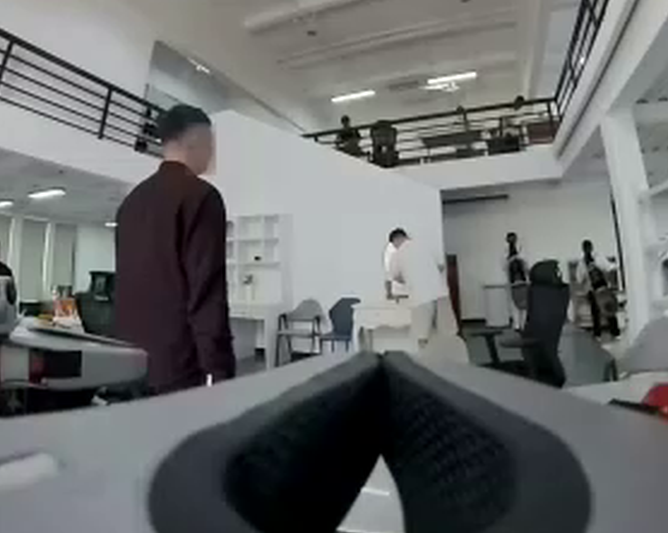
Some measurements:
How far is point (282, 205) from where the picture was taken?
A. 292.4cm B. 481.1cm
B
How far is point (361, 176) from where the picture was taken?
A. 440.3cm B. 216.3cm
A
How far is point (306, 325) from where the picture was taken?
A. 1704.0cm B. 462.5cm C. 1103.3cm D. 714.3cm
B
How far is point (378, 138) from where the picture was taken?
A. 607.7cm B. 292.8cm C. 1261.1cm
A
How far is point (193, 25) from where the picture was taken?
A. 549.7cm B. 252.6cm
A
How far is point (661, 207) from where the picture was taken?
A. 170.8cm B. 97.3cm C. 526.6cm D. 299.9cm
C
